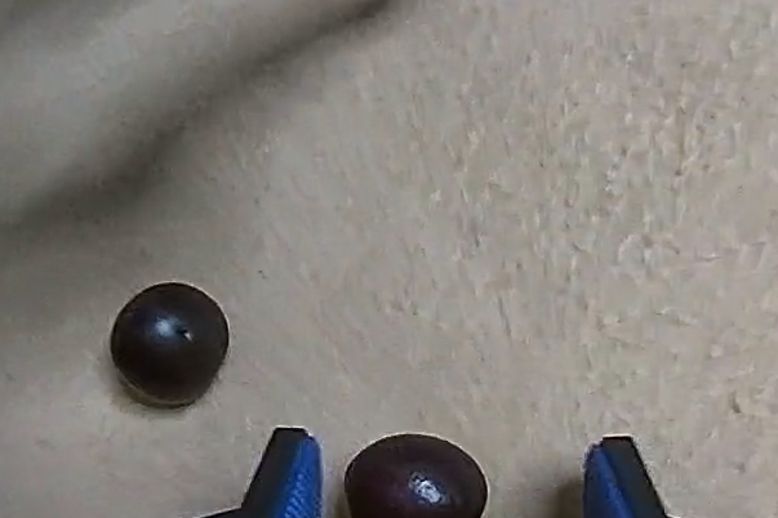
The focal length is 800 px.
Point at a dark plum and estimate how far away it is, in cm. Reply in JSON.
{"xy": [413, 499], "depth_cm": 12.4}
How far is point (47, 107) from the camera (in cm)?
20.2
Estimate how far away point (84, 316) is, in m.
0.17
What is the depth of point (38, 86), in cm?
20.6
